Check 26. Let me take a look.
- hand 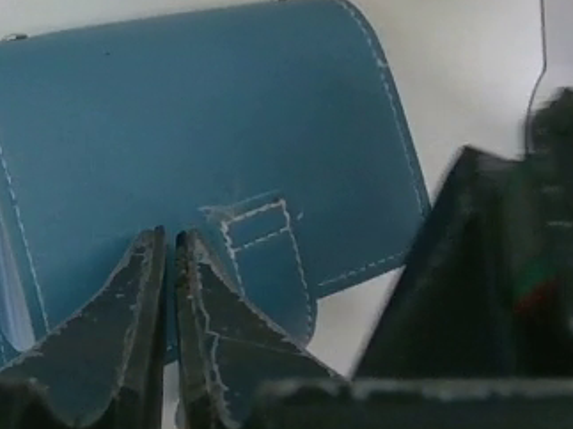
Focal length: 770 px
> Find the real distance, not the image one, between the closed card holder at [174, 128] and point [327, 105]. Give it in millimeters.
~40 mm
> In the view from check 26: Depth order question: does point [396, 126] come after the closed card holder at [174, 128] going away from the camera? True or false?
true
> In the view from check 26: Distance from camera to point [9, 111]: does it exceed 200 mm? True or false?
false
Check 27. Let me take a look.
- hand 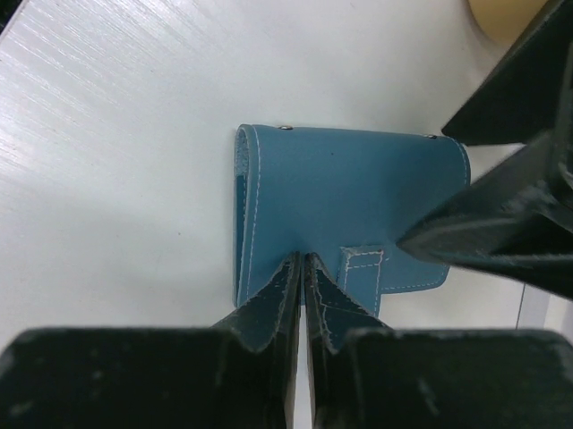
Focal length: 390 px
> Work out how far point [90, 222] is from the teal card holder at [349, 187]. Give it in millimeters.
~91 mm
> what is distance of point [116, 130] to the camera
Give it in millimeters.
~124 mm
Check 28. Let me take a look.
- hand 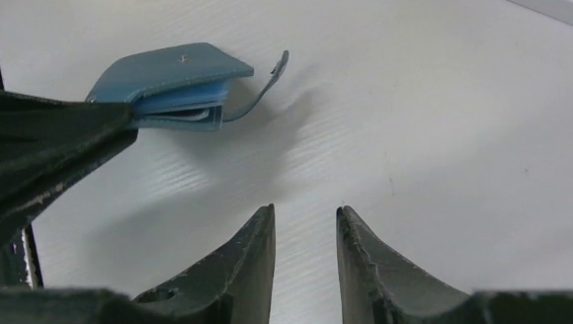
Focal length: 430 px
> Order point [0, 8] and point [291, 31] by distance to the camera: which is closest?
point [291, 31]
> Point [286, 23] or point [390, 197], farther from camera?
point [286, 23]
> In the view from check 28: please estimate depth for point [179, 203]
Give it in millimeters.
~283 mm
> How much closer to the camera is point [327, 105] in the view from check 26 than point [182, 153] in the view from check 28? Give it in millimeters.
112 mm
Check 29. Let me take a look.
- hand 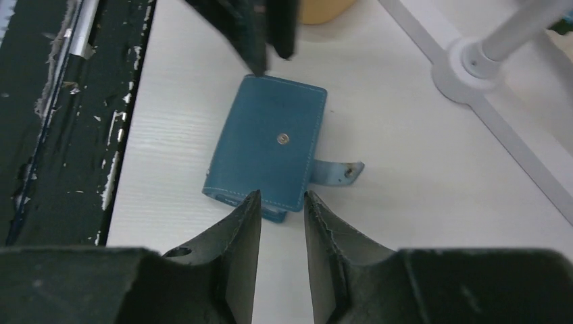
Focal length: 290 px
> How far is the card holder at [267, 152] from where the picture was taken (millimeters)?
~226 mm
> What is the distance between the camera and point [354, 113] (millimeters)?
~267 mm
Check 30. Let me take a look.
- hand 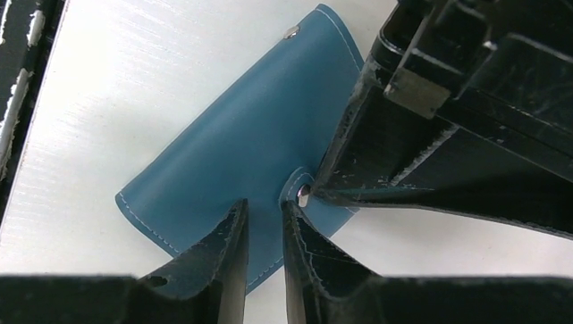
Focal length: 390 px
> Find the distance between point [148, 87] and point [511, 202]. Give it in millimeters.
~123 mm
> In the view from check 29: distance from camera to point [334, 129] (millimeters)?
~261 mm
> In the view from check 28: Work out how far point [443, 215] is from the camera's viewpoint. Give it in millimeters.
~247 mm
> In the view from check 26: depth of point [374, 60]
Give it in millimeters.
~190 mm
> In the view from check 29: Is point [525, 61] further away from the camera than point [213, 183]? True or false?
true
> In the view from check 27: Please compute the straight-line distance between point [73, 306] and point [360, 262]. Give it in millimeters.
~106 mm
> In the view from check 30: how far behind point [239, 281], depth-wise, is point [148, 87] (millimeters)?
~37 mm
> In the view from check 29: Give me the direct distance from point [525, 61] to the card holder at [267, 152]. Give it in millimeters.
~290 mm
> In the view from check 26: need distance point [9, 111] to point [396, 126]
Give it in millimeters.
~93 mm
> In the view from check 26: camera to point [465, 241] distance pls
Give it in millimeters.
~131 mm
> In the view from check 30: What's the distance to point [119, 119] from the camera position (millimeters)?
~140 mm
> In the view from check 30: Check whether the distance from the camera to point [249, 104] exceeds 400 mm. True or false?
false
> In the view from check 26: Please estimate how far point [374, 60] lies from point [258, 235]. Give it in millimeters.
~56 mm
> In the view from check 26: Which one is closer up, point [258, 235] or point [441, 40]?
point [258, 235]
